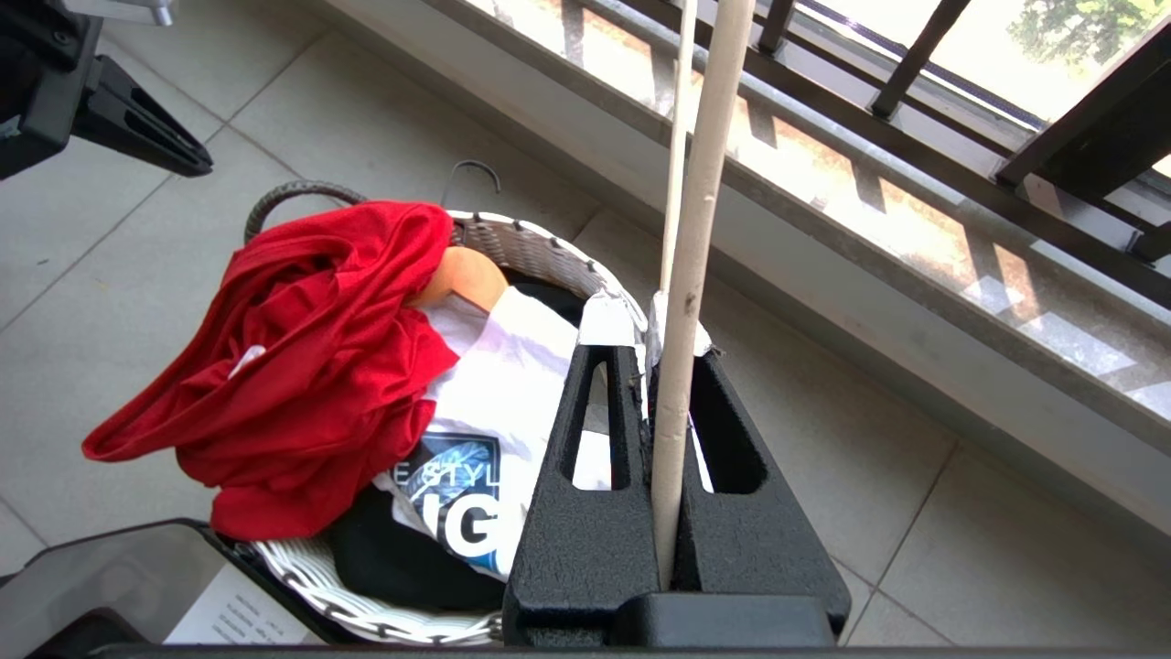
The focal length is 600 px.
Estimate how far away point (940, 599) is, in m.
0.73
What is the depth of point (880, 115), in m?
0.56
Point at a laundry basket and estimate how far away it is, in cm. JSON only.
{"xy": [522, 248], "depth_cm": 55.4}
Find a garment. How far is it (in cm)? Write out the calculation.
Pixel: (286, 431)
Edges: (215, 485), (438, 208)
Apparent span = sqrt((438 - 215)^2 + (485 - 208)^2) = 356 px
Real span ≈ 26.8 cm
Distance = focal length * real span / apparent span = 600 * 26.8 / 356 = 45.2 cm
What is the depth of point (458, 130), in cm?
96.1
